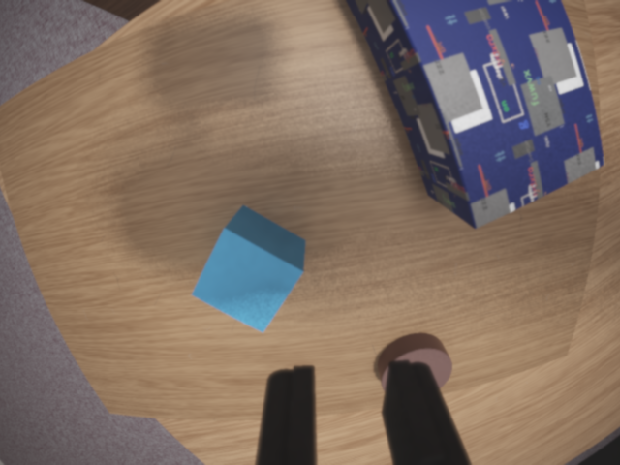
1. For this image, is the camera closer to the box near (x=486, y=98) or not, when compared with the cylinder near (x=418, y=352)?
Yes.
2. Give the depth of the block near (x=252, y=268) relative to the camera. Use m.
0.172 metres.
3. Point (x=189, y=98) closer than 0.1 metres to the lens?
No.
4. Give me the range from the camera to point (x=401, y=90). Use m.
0.158 metres.
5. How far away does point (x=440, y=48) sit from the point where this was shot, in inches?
4.4 inches.
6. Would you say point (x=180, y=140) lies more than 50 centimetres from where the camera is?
No.
